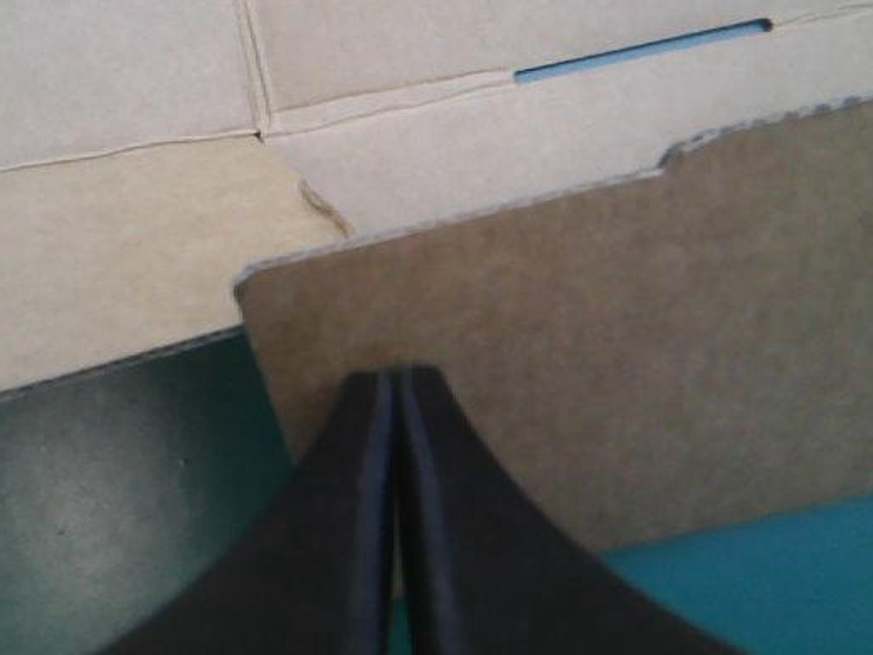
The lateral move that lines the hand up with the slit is nine centimetres right.
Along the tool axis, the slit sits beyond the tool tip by ten centimetres.
